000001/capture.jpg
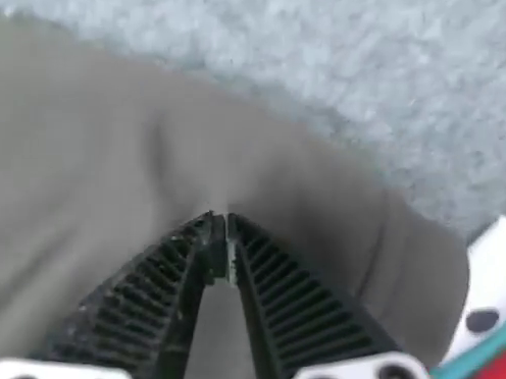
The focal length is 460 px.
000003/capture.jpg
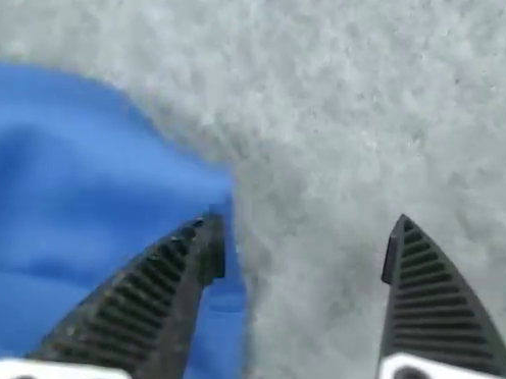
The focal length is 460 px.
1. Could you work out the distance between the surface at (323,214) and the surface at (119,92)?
8.0 centimetres.
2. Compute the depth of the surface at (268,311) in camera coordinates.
17.4 centimetres.
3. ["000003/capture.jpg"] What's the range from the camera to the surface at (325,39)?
14.3 centimetres.
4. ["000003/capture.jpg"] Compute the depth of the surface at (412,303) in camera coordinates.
9.7 centimetres.
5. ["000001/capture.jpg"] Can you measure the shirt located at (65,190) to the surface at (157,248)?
3.6 centimetres.
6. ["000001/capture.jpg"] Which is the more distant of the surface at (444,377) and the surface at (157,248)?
The surface at (444,377).
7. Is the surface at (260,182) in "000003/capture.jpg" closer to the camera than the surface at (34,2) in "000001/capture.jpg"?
No.
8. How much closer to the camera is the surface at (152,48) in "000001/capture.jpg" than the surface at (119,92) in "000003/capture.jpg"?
2.9 centimetres.
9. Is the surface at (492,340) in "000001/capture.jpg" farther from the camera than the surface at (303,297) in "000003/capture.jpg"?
No.
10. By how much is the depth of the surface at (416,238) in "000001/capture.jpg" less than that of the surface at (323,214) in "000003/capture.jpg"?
2.5 centimetres.
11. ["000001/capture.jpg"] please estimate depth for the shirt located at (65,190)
13.0 centimetres.
